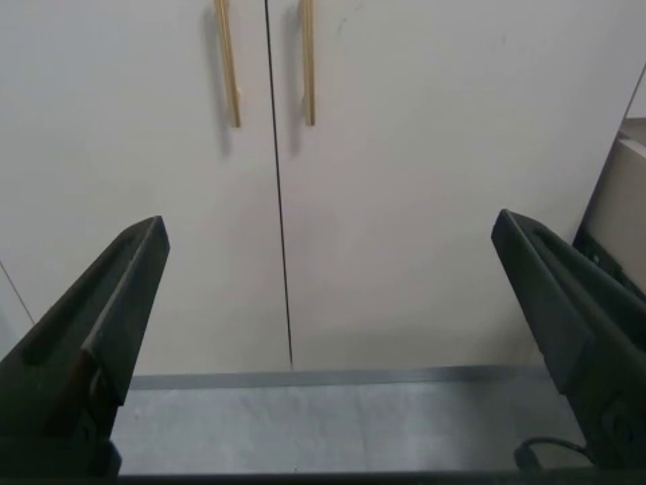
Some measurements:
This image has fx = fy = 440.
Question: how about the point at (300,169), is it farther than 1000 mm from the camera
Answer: no

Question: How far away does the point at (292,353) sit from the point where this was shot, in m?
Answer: ~0.731 m

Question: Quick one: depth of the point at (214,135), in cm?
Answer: ~49.2 cm

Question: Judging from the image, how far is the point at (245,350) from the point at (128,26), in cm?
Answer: ~49.5 cm

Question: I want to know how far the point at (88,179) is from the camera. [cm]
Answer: ~51.3 cm

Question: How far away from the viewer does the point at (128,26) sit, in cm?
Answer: ~41.8 cm

